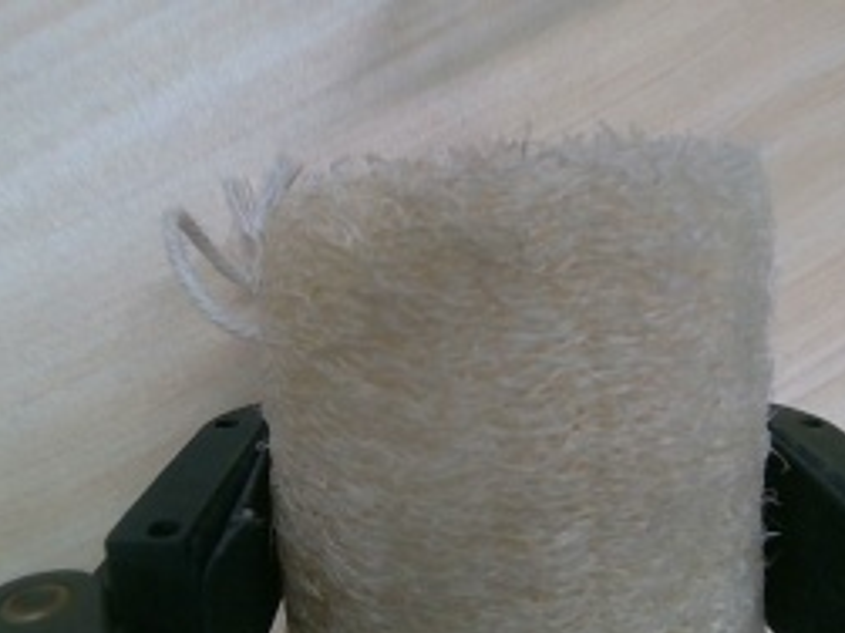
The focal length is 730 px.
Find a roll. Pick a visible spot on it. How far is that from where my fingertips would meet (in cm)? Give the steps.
Where the fingertips would meet: at (503, 453), depth ≈ 11.4 cm
Roll: at (520, 506), depth ≈ 6.7 cm
Forward = object depth - fingertip depth = 6.7 - 11.4 = -4.7 cm
Right of the fingertips ≈ -0.2 cm
Down from the fingertips ≈ 0.2 cm
Total distance = √(forward² + right² + down²) = √((-4.7)² + (-0.2)² + 0.2²) = 4.7 cm
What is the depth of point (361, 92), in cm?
13.8
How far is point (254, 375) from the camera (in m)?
0.14
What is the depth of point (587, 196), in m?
0.06
